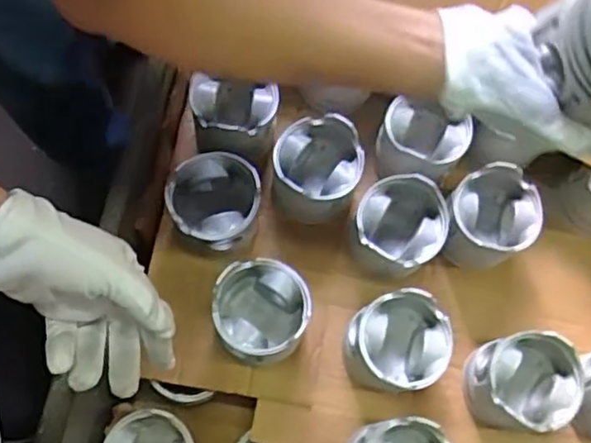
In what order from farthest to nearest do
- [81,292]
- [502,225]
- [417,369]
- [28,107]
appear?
1. [28,107]
2. [502,225]
3. [417,369]
4. [81,292]

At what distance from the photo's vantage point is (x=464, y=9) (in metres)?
0.39

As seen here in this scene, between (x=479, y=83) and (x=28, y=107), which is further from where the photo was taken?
(x=28, y=107)

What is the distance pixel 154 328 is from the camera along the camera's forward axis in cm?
43.3

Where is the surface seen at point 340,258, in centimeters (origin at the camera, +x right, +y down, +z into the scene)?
(4.9, 4.1, 70.2)

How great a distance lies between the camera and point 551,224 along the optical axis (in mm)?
720

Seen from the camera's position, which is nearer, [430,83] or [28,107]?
[430,83]

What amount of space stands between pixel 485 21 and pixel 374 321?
0.32 meters

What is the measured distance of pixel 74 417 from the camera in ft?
2.03

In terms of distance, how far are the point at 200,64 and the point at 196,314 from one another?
34.9 cm

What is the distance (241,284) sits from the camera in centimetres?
64.1

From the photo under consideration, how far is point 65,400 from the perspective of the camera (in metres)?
0.55

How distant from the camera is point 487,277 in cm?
71.3

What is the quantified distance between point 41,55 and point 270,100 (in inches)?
9.91

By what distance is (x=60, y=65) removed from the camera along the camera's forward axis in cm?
73.0

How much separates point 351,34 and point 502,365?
0.38 metres

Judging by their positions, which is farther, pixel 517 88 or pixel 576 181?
pixel 576 181

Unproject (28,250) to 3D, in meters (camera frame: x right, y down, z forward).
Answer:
(-0.160, 0.018, 0.381)

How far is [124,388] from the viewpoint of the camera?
18.19 inches

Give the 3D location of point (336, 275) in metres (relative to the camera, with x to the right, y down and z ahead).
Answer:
(0.045, 0.060, 0.700)

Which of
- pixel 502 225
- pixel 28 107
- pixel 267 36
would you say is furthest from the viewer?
pixel 28 107

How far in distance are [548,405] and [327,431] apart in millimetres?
214
